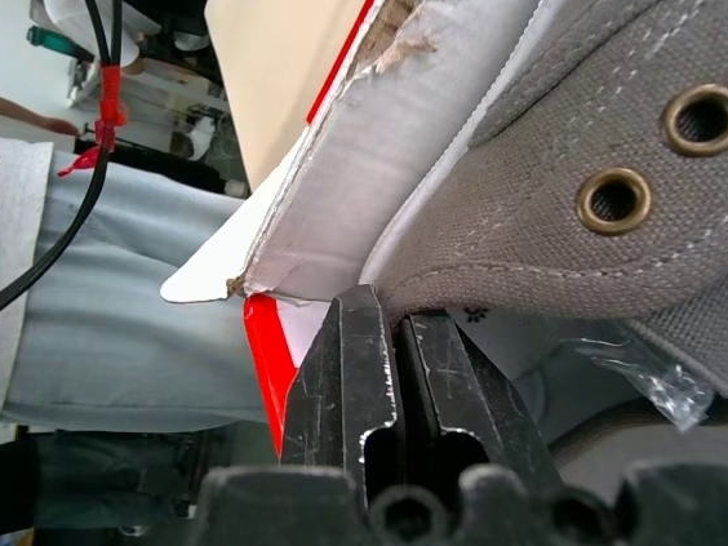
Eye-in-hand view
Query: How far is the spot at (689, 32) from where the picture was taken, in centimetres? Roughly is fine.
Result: 6
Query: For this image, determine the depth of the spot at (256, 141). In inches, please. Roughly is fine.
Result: 16
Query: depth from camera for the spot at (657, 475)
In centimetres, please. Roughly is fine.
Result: 6
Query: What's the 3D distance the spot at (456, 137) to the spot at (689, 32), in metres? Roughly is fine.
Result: 0.05
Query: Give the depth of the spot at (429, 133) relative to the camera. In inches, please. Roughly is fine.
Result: 4
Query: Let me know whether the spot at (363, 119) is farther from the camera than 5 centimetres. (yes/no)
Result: Yes.
